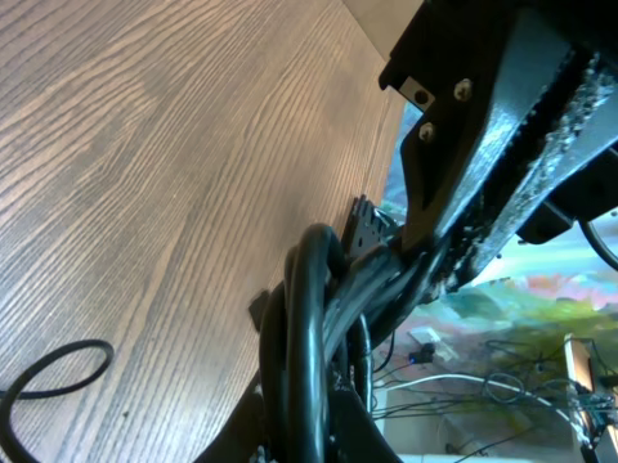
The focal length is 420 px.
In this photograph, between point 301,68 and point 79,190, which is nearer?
point 79,190

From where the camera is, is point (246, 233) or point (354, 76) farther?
point (354, 76)

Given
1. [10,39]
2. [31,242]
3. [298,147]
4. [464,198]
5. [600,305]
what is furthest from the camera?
[600,305]

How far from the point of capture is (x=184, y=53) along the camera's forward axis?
48.7 cm

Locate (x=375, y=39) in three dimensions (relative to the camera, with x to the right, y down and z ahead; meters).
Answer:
(0.136, -0.394, 0.855)

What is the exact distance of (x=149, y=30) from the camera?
1.505 feet

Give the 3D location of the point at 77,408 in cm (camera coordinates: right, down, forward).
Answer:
(-17.1, 13.1, 30.9)

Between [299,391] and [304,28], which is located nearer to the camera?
[299,391]

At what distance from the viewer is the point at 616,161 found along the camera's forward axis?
0.152m

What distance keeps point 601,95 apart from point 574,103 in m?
0.010

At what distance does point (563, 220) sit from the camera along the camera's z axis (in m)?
0.165

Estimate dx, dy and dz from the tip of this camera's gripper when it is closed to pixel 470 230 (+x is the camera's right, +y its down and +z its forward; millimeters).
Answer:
(42, -34, 13)

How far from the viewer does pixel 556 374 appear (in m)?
1.297

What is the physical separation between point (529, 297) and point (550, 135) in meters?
1.432

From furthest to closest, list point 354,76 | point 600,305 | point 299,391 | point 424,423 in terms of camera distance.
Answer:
1. point 424,423
2. point 600,305
3. point 354,76
4. point 299,391

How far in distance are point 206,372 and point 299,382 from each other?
13.81 inches

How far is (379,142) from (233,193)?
0.379 meters

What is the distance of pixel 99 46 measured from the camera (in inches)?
16.06

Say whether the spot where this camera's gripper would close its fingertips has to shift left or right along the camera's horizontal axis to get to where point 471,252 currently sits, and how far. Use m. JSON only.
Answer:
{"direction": "right", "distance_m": 0.042}

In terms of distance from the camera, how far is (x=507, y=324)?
147.7 cm

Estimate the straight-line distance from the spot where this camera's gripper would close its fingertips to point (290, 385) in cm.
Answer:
2.5

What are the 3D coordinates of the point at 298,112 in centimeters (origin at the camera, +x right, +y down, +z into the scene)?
(-1.6, -17.4, 61.3)

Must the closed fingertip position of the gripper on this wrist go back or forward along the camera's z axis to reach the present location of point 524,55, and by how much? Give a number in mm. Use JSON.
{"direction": "forward", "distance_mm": 22}

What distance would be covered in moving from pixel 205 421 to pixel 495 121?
1.194 feet

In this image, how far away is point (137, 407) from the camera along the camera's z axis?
1.114 feet

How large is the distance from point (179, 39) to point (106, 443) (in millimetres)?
422

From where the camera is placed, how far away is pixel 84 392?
1.033 ft
